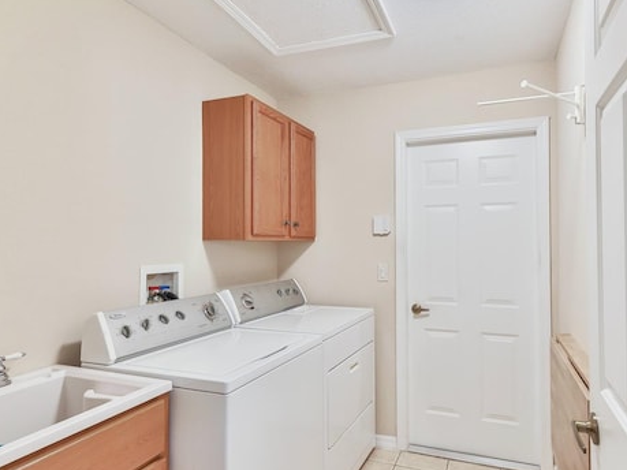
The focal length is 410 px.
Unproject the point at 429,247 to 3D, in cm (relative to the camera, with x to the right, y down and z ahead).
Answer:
(79, 9, 271)

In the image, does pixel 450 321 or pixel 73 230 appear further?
pixel 450 321

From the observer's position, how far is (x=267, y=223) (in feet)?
7.94

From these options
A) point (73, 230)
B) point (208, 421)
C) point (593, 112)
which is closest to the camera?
point (593, 112)

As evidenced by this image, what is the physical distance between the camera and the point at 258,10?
2001mm

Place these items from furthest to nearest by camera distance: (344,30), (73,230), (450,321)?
(450,321), (344,30), (73,230)

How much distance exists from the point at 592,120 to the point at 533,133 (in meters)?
1.75

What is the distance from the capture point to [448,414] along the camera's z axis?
2.60 meters

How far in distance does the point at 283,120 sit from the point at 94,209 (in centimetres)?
126

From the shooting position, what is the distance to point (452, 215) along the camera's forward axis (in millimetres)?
2653

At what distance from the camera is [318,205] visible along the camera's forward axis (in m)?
3.01

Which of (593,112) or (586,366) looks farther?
(586,366)

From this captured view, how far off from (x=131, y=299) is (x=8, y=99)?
2.93ft

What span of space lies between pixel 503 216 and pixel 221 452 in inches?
82.0

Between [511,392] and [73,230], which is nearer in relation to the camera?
[73,230]

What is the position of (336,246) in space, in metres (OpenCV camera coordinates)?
(0.17, 0.09, 2.93)

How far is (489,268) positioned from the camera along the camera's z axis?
8.36ft

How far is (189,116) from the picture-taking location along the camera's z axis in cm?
232

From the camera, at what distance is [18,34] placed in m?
1.55

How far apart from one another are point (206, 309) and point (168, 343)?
12.8 inches

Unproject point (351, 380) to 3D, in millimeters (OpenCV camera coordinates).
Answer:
(226, 841, 2321)

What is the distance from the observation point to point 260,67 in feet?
8.64

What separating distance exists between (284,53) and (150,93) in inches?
31.0
